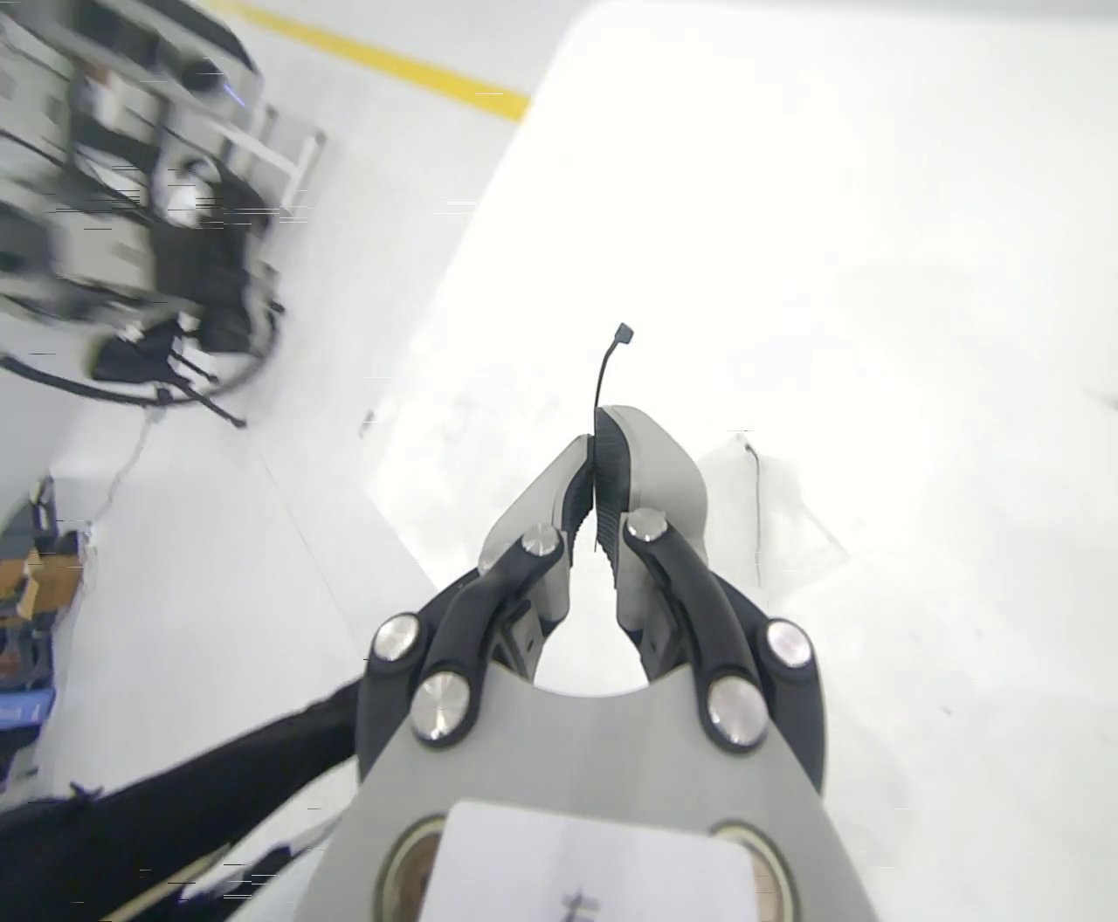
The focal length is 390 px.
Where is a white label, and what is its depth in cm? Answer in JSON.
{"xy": [507, 863], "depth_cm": 4.4}
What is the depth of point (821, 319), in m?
0.267
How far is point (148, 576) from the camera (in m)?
2.208
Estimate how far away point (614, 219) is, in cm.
35.2
